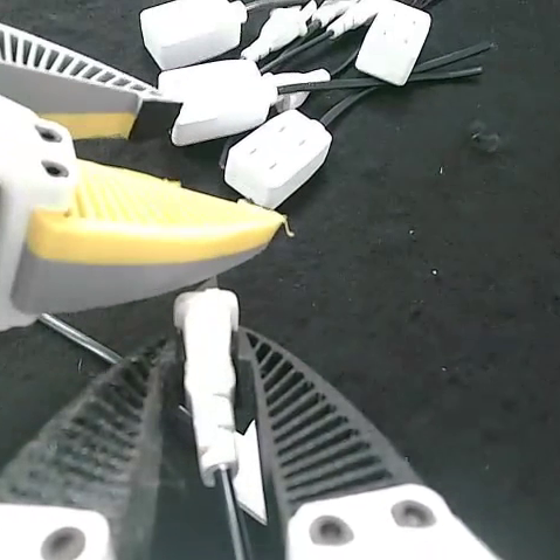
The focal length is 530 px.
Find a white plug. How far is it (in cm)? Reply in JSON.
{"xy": [186, 30], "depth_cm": 27.6}
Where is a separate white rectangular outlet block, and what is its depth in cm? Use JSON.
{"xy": [399, 30], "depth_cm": 28.5}
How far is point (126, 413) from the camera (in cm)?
9.7
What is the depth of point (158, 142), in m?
0.265
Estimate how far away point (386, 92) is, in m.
0.296
